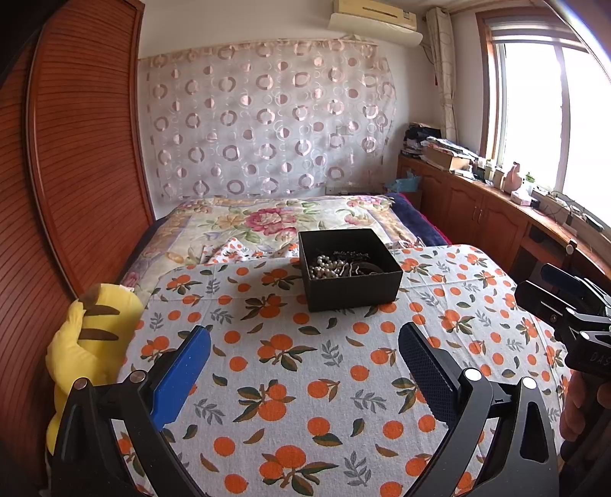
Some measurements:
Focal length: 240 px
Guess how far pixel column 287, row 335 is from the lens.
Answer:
11.0 in.
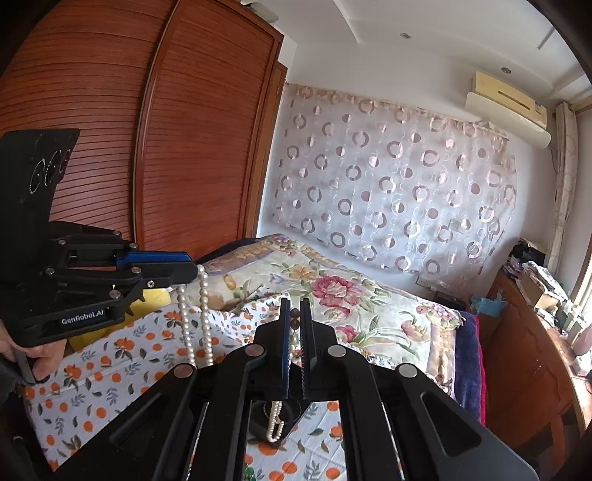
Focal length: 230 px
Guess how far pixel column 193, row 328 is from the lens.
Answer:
16.8 in.
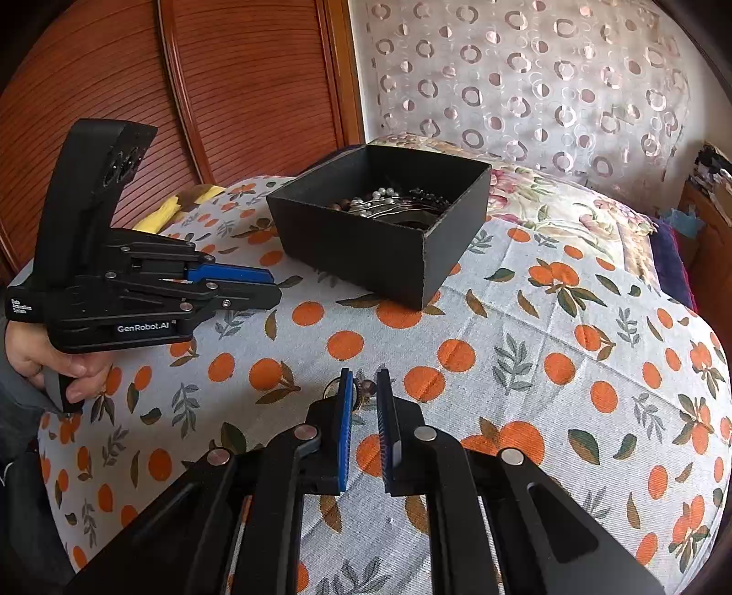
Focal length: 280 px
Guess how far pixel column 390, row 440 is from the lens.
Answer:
3.0 in.
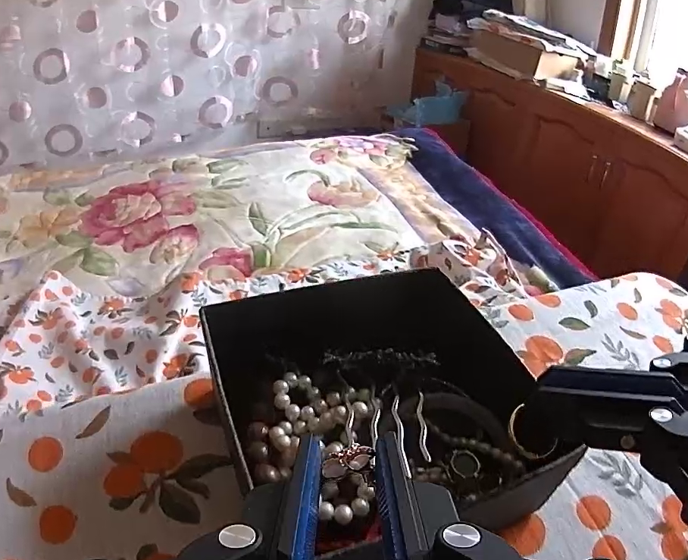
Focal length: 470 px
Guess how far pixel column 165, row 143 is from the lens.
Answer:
72.0 in.
